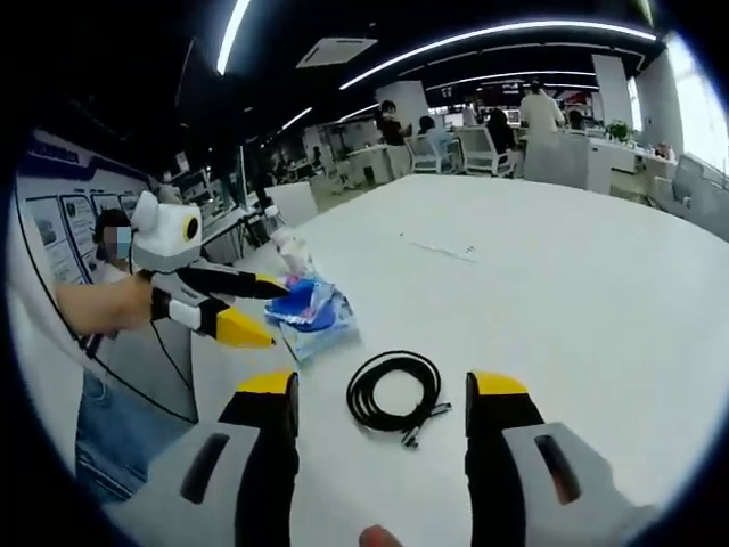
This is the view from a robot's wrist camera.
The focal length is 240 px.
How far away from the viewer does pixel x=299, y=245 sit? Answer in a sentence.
It's roughly 54.0 cm from the lens.

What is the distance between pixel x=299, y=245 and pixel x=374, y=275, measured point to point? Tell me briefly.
Best guess: 19.5 cm.

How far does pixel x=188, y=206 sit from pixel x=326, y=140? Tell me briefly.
Just about 549.7 cm.

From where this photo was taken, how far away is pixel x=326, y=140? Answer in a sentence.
That's 481.9 cm.

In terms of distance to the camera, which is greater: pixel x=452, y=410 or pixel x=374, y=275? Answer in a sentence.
The farther one is pixel x=374, y=275.

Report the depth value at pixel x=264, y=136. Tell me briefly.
Around 430.4 cm.

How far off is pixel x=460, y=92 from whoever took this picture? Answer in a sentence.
The camera is 261.4 cm from pixel x=460, y=92.

